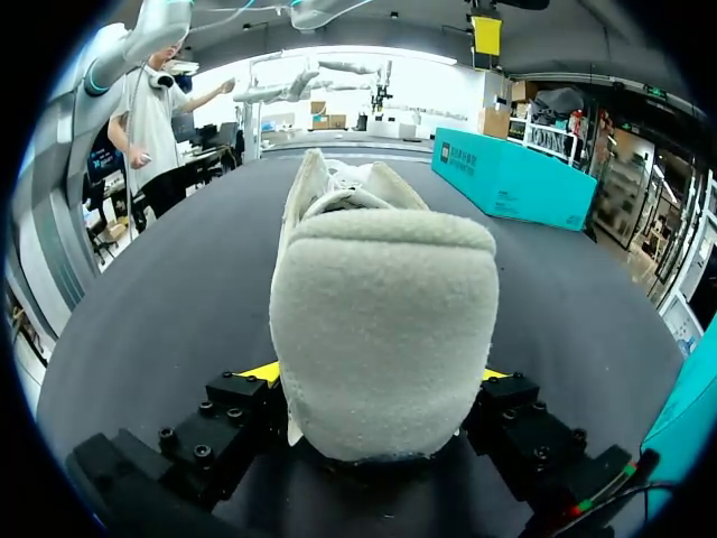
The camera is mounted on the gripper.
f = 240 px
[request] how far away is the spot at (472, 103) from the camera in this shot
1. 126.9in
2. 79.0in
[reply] 1
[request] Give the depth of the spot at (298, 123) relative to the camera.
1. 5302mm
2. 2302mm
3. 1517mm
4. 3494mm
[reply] 4
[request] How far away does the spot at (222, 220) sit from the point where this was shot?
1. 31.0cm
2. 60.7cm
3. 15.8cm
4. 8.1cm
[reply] 1
